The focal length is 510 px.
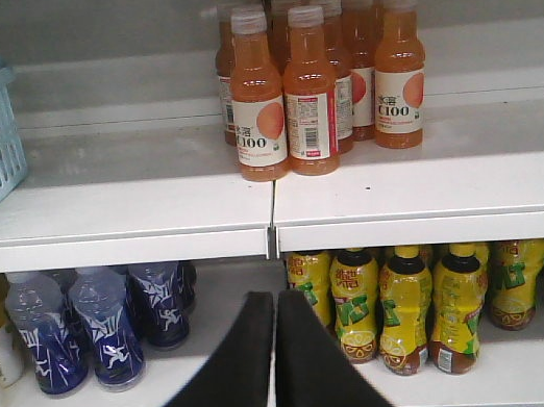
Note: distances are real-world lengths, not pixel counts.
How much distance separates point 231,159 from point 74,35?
334 millimetres

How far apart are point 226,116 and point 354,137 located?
188mm

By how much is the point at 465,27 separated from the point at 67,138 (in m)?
0.656

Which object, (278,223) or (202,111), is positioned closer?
(278,223)

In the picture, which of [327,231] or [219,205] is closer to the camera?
[327,231]

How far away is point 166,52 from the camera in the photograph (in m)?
0.817

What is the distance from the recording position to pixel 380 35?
674 mm

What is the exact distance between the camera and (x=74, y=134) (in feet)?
2.872

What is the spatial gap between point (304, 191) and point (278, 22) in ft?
0.668

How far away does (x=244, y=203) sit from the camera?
1.989ft

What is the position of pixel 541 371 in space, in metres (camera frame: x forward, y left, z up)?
(0.717, -0.372, -0.232)

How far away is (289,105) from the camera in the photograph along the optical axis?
24.35 inches

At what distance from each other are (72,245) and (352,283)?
0.357 m

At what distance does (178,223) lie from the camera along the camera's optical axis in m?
0.578

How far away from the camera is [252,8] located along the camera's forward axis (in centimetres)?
60.1

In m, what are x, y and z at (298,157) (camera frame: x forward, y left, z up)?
(0.647, -0.033, 0.058)

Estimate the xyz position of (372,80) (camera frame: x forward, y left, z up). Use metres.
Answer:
(0.698, -0.136, 0.167)

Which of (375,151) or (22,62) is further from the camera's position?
(22,62)

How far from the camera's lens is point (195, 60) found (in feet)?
2.696

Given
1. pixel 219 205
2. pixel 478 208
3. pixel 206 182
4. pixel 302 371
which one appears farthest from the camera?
pixel 206 182

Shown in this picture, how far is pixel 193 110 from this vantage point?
857 millimetres

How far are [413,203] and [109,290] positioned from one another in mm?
415

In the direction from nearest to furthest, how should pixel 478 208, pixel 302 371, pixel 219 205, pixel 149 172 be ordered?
1. pixel 302 371
2. pixel 478 208
3. pixel 219 205
4. pixel 149 172
